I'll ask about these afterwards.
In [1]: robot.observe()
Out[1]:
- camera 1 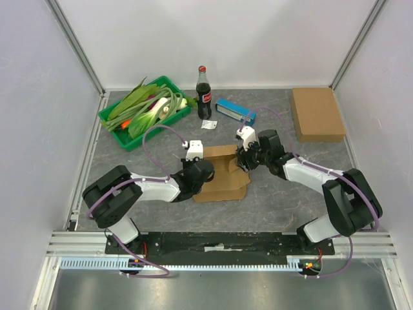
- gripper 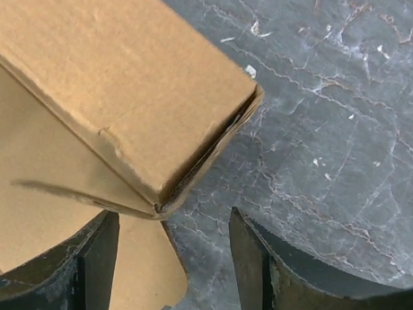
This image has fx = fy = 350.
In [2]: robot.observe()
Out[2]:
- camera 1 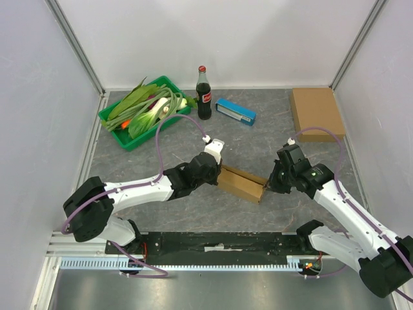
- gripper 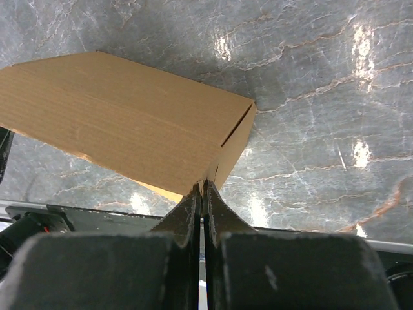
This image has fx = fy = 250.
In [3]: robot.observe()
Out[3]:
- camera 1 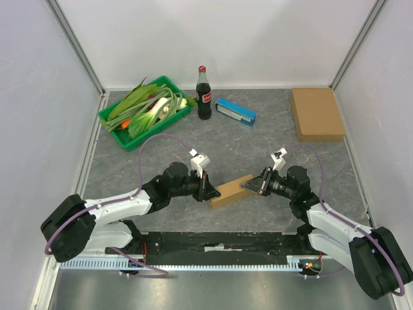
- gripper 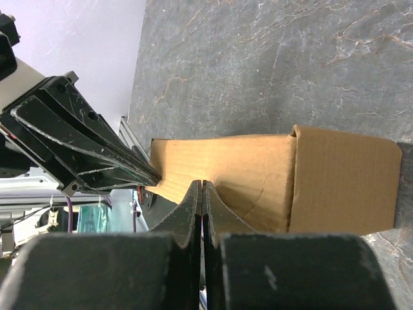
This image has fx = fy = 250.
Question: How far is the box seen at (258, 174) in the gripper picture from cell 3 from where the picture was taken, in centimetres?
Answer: about 11.7 centimetres

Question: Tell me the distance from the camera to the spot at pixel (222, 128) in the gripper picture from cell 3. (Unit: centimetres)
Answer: about 30.9 centimetres

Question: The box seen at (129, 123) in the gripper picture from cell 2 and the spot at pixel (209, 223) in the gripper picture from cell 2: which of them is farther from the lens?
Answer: the box seen at (129, 123) in the gripper picture from cell 2

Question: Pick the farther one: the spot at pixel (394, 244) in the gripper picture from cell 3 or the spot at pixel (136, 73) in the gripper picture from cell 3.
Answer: the spot at pixel (136, 73) in the gripper picture from cell 3

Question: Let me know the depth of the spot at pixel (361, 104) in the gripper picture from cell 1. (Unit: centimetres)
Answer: about 21.0 centimetres

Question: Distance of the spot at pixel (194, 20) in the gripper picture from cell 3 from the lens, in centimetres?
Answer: about 39.2 centimetres

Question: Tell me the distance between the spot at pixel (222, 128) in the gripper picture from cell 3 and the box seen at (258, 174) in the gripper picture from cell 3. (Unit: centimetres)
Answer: about 19.6 centimetres

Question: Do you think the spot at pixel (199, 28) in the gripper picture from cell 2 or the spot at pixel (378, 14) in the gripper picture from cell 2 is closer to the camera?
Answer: the spot at pixel (378, 14) in the gripper picture from cell 2

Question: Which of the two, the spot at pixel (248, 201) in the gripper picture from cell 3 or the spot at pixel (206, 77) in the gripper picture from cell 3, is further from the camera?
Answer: the spot at pixel (206, 77) in the gripper picture from cell 3

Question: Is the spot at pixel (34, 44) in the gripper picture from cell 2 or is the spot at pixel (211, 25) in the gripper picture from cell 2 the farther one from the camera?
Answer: the spot at pixel (34, 44) in the gripper picture from cell 2

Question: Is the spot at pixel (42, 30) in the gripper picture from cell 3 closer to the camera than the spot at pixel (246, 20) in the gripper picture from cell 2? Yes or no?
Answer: no

